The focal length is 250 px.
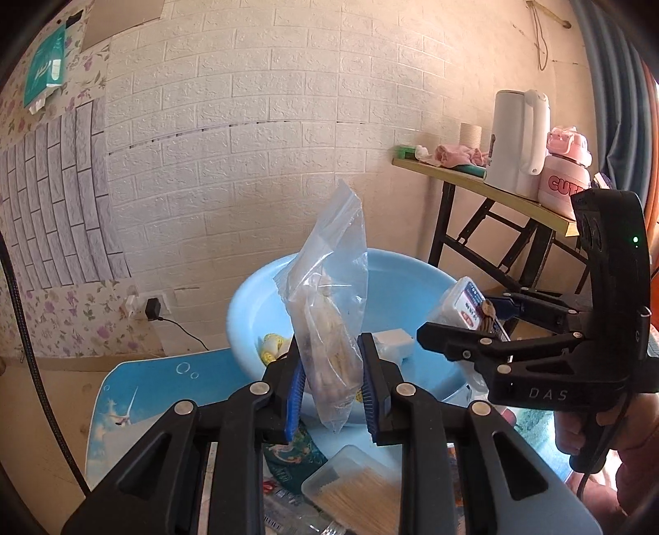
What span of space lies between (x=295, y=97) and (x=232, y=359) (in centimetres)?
64.2

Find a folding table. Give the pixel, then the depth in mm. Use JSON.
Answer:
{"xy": [494, 194], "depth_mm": 406}

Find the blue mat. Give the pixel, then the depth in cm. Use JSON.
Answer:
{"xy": [136, 395], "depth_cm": 21.3}

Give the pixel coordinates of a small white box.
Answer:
(393,344)

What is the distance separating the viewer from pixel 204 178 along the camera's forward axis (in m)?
0.589

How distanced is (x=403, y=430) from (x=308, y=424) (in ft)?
0.608

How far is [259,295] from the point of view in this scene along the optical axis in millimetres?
269

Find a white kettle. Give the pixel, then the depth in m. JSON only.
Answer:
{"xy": [521, 140], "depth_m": 0.315}

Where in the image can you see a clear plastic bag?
(330, 313)

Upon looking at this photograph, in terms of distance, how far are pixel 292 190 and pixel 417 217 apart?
0.464m

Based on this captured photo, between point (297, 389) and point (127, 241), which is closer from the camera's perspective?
point (297, 389)

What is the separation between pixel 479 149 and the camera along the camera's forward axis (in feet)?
1.921

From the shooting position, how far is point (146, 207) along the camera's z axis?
55.9 cm

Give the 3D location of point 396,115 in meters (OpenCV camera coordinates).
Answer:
(0.203, -0.497, 0.659)

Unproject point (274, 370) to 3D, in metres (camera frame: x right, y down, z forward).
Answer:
(-0.022, 0.036, 0.089)

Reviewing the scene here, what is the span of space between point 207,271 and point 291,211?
321 millimetres

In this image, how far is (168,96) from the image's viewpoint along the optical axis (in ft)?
1.422

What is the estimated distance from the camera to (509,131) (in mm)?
331

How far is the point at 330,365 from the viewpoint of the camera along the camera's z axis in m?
0.095

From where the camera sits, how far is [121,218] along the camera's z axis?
1.773 feet

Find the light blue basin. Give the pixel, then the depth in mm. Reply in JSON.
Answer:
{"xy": [412, 280], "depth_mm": 323}

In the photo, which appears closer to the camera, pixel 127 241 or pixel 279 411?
pixel 279 411

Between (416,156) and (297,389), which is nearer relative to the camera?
(297,389)
